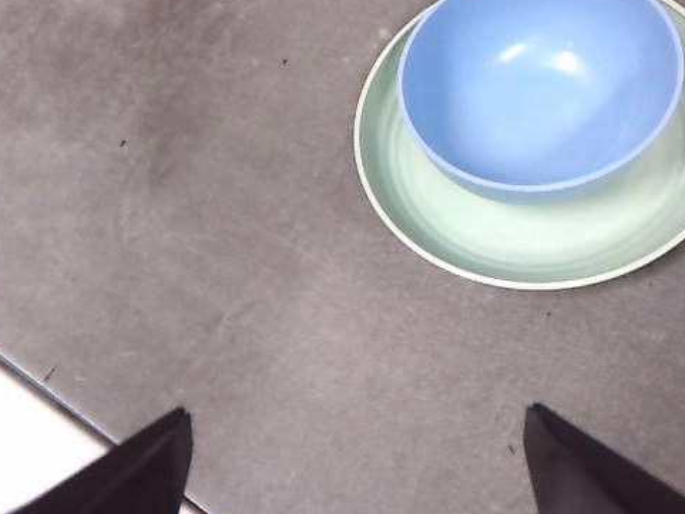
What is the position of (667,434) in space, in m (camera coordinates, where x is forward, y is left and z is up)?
(0.295, -0.151, -0.083)

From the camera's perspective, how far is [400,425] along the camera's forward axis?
0.324 m

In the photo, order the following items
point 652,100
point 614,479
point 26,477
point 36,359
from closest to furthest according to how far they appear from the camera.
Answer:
1. point 614,479
2. point 652,100
3. point 26,477
4. point 36,359

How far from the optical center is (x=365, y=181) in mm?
361

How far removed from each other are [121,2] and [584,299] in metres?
0.391

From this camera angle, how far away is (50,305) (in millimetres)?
400

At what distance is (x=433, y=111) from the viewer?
14.38 inches

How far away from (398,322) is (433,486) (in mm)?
85

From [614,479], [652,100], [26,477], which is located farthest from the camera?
[26,477]

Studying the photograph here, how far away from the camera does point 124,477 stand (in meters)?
0.094

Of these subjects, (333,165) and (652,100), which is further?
(333,165)

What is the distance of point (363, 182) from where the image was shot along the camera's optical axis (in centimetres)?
36.1

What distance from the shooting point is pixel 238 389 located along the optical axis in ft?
1.152

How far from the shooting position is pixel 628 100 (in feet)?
1.136

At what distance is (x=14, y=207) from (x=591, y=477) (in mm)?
433

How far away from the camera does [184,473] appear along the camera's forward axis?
0.391ft

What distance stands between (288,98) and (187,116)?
70mm

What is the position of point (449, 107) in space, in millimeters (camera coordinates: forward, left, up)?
(376, -62, 87)

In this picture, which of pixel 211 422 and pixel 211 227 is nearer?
pixel 211 422

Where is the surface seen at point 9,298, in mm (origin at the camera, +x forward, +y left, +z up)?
(409, 208, -26)

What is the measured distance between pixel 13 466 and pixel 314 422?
17.4 centimetres

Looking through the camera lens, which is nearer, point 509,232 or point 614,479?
point 614,479

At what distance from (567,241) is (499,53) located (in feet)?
0.408
